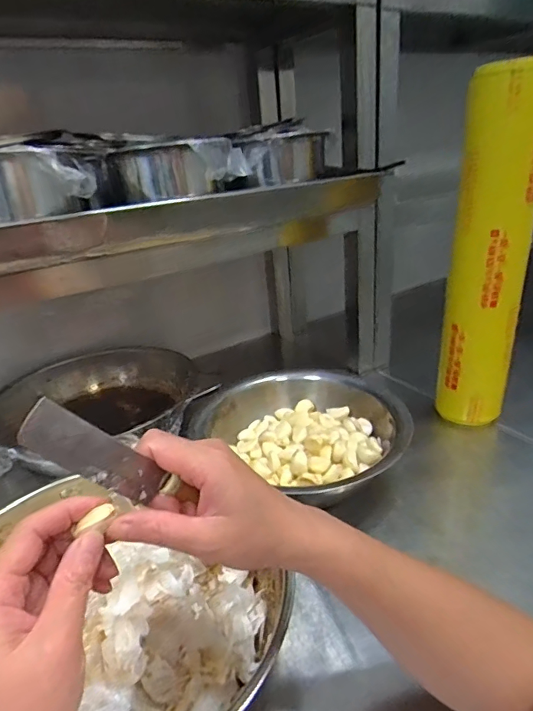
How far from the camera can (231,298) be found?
44.07 inches

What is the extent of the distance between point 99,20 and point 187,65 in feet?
0.547

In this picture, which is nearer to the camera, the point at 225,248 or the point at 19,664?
the point at 19,664

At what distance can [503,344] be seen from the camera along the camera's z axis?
2.189ft

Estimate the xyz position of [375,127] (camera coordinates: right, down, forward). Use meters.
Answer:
(0.174, -0.365, 0.752)

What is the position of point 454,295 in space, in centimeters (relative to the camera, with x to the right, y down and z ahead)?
(26.9, -8.6, 66.7)

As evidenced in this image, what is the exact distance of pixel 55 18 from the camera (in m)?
0.801

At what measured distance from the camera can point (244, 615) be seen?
41.0 centimetres

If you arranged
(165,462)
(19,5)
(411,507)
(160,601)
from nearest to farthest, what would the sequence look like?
(165,462) < (160,601) < (411,507) < (19,5)

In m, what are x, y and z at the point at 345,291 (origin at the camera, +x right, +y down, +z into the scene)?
(0.147, -0.120, 0.866)

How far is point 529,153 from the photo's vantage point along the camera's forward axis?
576 millimetres

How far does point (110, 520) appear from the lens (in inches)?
10.25

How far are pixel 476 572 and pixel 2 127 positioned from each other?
3.362 feet

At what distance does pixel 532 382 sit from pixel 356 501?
2.074 ft

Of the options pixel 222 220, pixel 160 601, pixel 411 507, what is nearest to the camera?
pixel 160 601

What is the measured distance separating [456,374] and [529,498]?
0.650 feet

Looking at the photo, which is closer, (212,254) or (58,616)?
(58,616)

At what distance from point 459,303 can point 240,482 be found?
500mm

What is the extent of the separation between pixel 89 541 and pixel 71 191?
0.373 meters

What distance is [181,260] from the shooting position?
3.697ft

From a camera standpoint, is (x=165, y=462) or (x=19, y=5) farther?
(x=19, y=5)

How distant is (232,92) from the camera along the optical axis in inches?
36.87

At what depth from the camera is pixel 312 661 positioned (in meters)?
0.404
